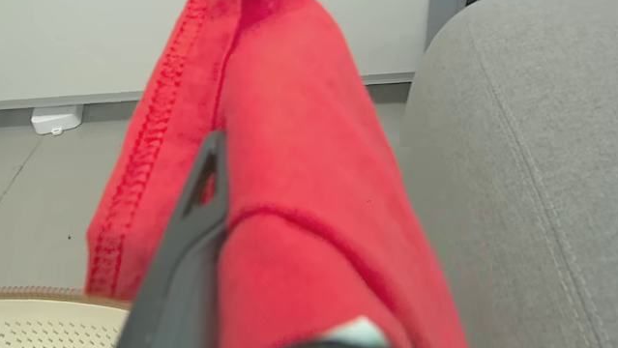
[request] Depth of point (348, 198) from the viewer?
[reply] About 7.4cm
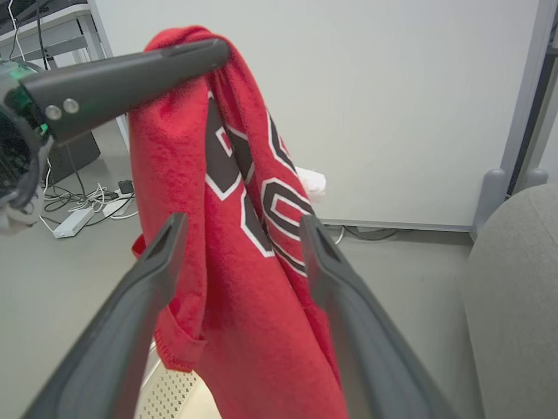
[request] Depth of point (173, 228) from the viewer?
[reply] About 9.1cm
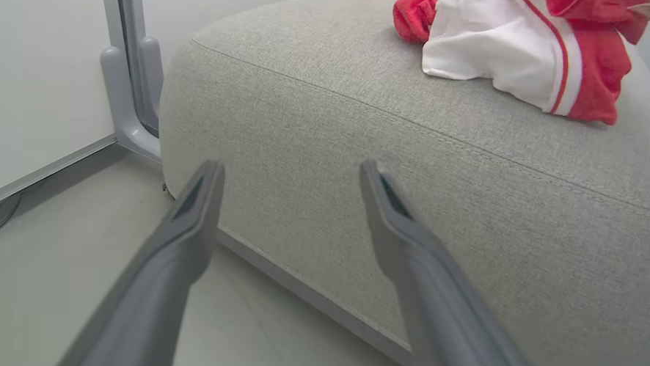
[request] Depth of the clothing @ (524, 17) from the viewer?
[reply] About 27.4cm
